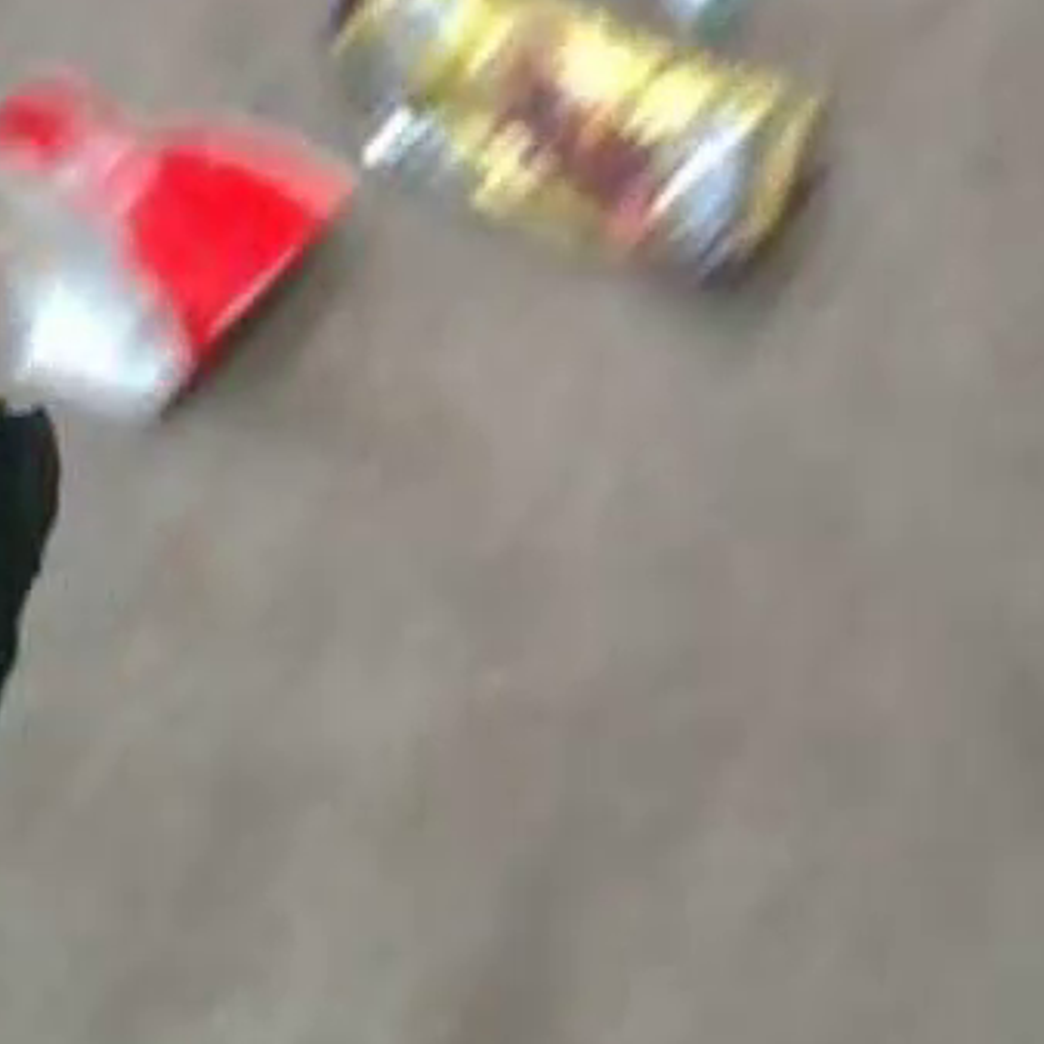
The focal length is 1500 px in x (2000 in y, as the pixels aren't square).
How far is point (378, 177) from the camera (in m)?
0.610
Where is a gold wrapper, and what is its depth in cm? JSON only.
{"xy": [566, 122], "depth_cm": 59.7}
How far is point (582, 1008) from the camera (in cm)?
47.3
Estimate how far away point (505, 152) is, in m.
0.599
